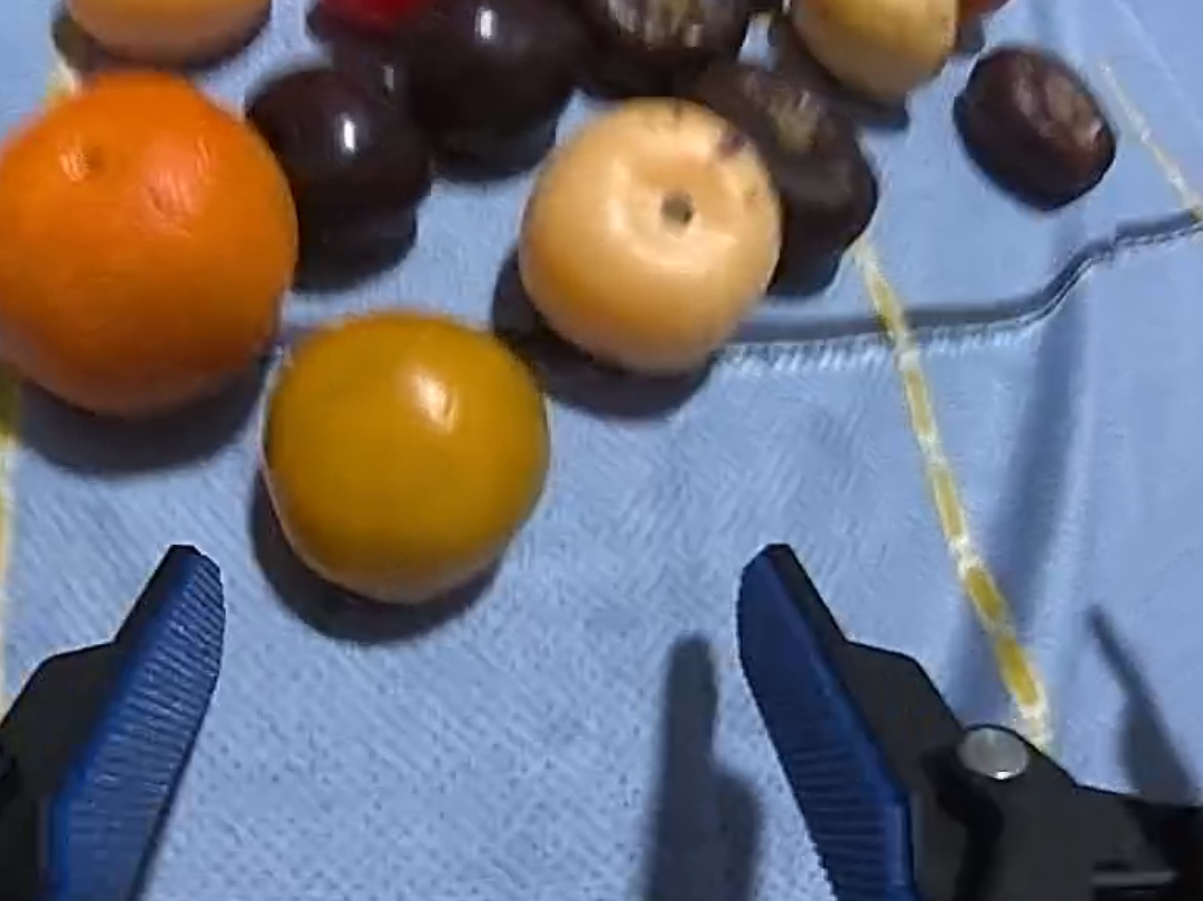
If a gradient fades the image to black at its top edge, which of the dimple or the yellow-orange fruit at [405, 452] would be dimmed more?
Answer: the dimple
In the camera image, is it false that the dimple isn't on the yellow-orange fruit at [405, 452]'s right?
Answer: yes
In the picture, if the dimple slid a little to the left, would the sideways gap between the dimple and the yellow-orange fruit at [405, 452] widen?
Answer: no
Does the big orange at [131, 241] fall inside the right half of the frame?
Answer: no
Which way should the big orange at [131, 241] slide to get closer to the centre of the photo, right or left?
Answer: right
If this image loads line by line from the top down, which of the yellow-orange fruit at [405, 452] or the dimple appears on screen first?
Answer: the dimple
